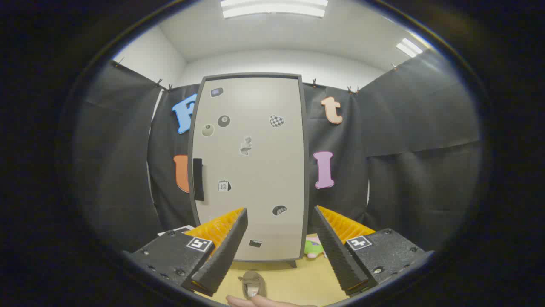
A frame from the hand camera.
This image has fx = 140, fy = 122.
[request] How much extra depth does the spot at (334, 186) have over the dark handle near (198, 179) (cm)? No need to be exact.
[reply] 76
[request] Any idea how far the spot at (203, 219) is from the dark handle near (198, 179) (cm)? No need to be exact.
[reply] 16
[request] Estimate the camera's range to the spot at (370, 139). (Unit: cm) No need to be exact.
[reply] 84
